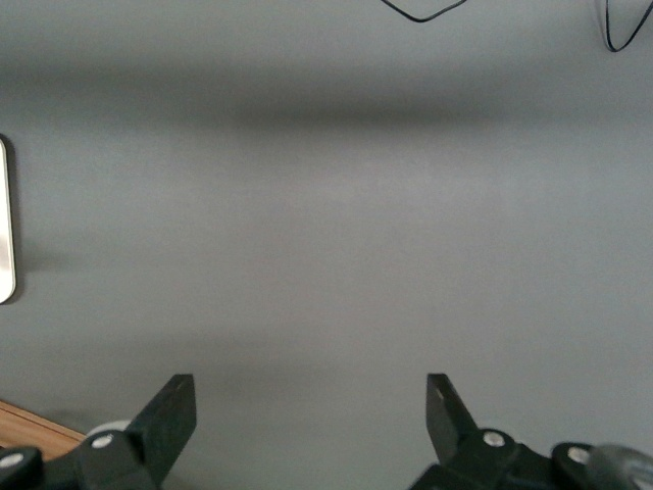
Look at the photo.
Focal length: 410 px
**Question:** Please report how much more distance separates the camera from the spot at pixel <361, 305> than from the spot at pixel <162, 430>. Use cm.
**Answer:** approx. 48.6 centimeters

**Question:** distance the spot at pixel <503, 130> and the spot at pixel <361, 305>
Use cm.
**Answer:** approx. 32.2 centimeters

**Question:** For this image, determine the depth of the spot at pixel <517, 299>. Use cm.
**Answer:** approx. 60.8 centimeters

